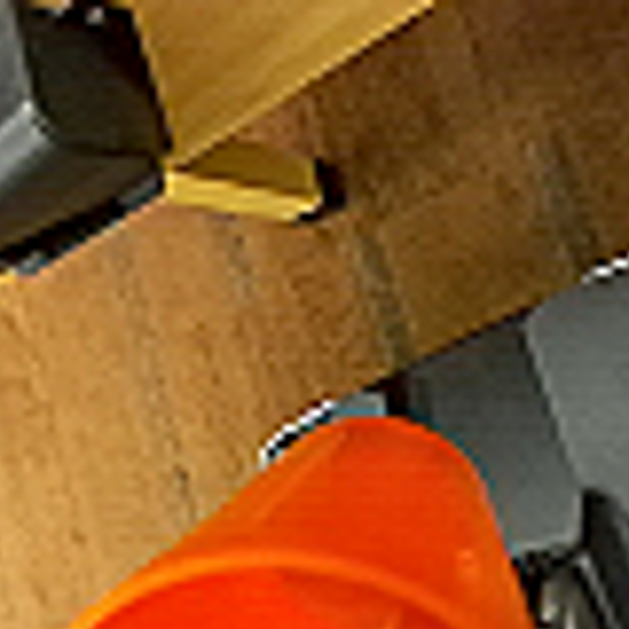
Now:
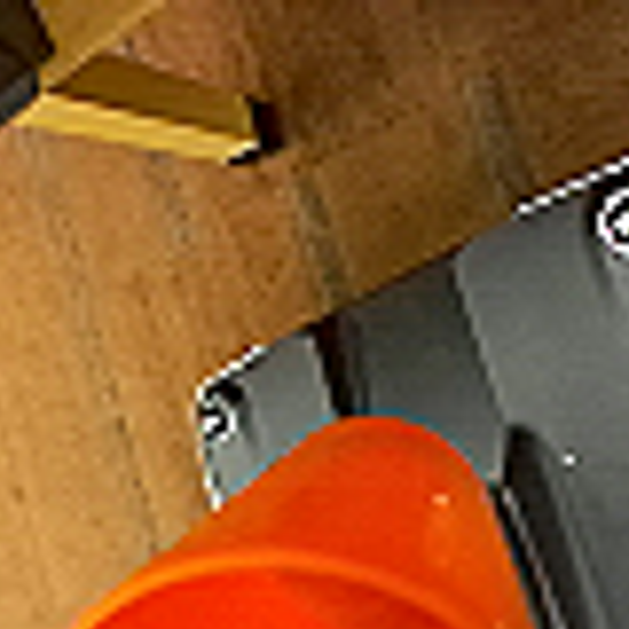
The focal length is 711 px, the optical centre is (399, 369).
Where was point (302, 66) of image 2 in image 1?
[365, 129]
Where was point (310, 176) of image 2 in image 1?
[373, 233]
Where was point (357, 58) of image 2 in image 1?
[420, 121]
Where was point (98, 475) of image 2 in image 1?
[157, 522]
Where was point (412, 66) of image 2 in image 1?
[475, 129]
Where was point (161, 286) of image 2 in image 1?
[224, 339]
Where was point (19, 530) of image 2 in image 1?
[77, 574]
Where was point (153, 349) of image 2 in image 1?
[215, 400]
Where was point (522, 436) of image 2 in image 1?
[595, 498]
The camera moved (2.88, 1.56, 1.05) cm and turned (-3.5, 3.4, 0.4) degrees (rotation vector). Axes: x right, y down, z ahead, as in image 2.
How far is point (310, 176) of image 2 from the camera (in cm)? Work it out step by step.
Same point in image 1: (373, 233)
Lens distortion: small
Corrected for the turn = (373, 233) rotated by (3.5, -3.4, -0.4) degrees = (329, 187)
Disparity in x = 329 - 310 = 19 px
Pixels from centre = 329 - 399 = -70 px
Depth = (focal length * move right - pixels from centre * move ahead) / disparity = (711 * 2.88 - (-70) * 1.05) / 19 = (2047.68 - (-73.5)) / 19 = 2121.18 / 19 = 111.6 cm
